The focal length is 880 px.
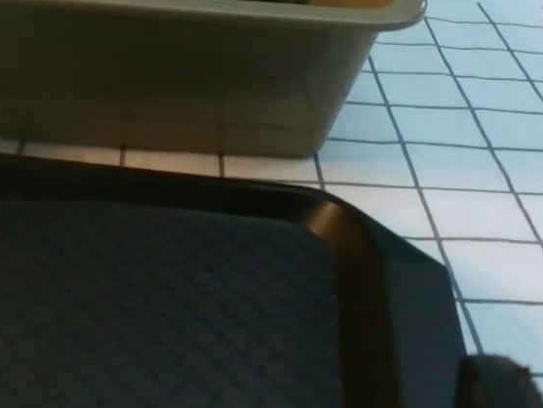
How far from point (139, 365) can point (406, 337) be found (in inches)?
3.63

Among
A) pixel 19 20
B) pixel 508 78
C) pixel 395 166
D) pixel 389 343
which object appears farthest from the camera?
pixel 508 78

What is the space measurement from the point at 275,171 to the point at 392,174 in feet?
0.196

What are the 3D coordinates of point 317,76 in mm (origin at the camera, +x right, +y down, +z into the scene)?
(21, -58, 398)

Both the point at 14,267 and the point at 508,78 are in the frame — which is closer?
the point at 14,267

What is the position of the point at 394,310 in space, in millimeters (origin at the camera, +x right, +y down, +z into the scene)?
(43, 38, 312)

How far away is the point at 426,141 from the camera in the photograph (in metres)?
0.471

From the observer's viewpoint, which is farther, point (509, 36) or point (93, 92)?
point (509, 36)

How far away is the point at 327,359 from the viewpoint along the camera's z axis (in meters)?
0.321

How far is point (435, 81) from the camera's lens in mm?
529

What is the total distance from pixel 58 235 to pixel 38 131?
0.262ft

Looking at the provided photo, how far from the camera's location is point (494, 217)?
421 mm

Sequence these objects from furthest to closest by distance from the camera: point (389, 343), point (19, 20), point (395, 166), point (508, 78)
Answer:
point (508, 78)
point (395, 166)
point (19, 20)
point (389, 343)

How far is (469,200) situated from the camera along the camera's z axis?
0.430 m

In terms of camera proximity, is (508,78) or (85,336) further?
(508,78)

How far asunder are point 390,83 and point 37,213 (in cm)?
23.7

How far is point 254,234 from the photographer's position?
1.228 ft

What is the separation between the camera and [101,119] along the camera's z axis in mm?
413

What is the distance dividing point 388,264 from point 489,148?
6.54 inches

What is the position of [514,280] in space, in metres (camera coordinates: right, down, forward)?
(0.105, 0.033, 0.383)

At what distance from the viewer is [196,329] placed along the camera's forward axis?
32.5 centimetres

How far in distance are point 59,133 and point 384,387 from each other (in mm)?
211

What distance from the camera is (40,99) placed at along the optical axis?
403 mm
